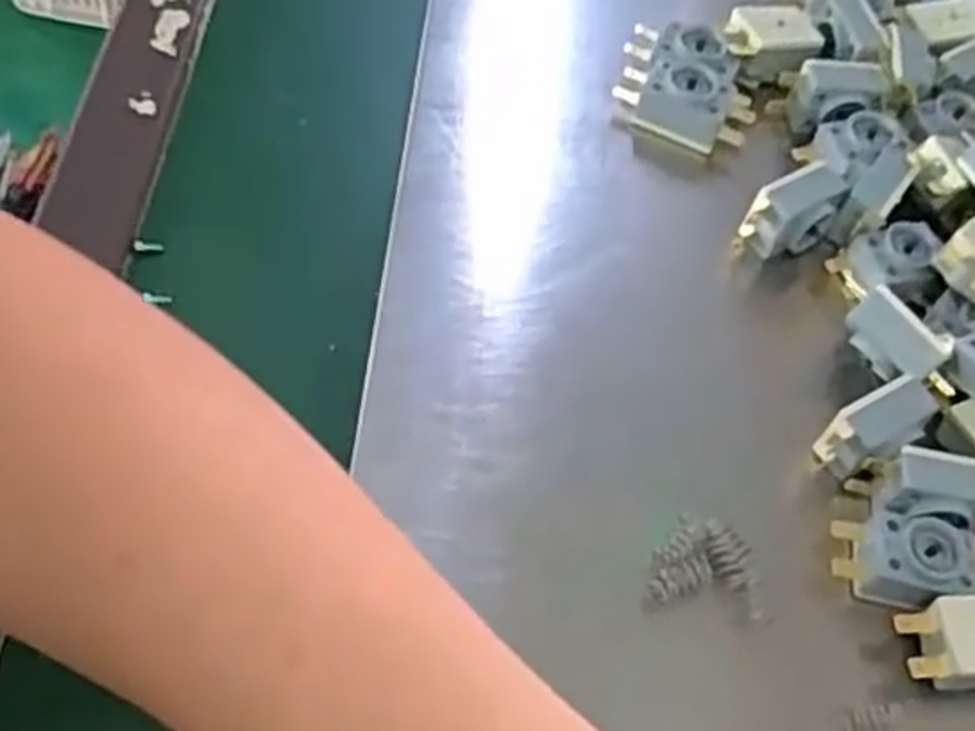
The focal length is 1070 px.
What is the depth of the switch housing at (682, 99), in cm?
46.0
